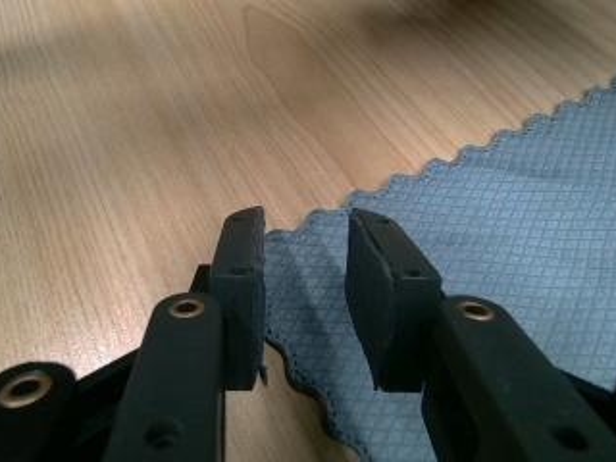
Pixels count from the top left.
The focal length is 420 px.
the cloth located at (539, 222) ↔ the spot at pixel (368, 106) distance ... 64 mm
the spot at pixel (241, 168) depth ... 130 mm
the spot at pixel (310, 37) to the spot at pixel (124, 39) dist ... 72 mm
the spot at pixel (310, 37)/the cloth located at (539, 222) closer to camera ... The cloth located at (539, 222)
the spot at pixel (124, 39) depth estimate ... 155 mm
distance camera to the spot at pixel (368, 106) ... 145 mm
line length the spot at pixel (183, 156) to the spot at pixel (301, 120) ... 41 mm
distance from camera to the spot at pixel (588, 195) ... 133 mm
